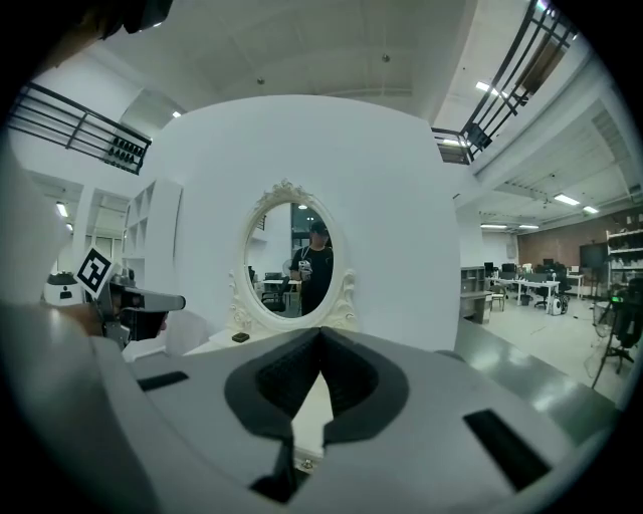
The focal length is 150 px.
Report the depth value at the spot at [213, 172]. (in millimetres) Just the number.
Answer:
808
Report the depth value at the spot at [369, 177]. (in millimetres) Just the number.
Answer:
641
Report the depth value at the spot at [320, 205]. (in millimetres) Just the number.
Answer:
648
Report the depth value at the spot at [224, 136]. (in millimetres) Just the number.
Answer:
827
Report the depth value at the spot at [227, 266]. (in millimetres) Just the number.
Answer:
739
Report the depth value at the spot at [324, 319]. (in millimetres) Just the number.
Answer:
623
